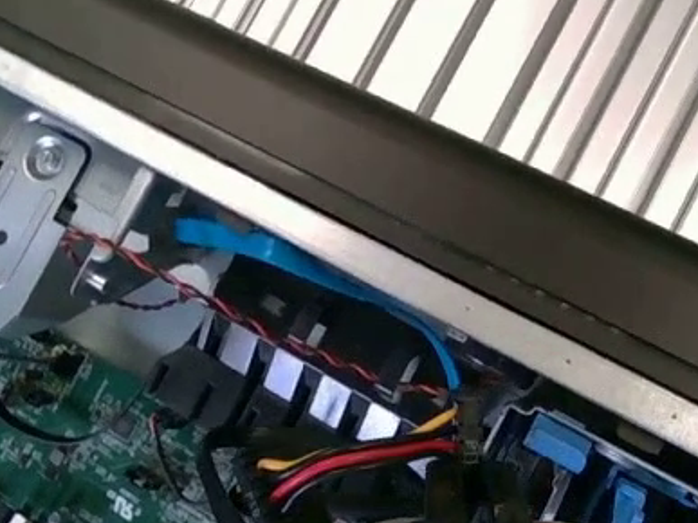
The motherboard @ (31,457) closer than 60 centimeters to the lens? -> Yes
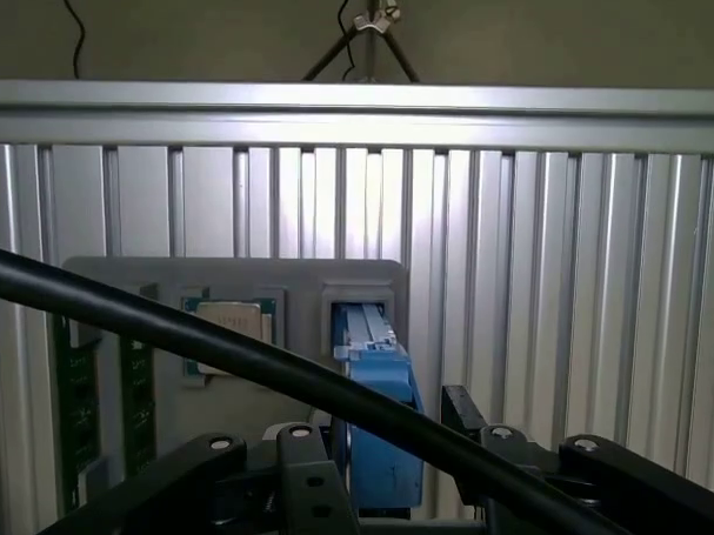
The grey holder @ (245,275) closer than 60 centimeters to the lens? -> Yes
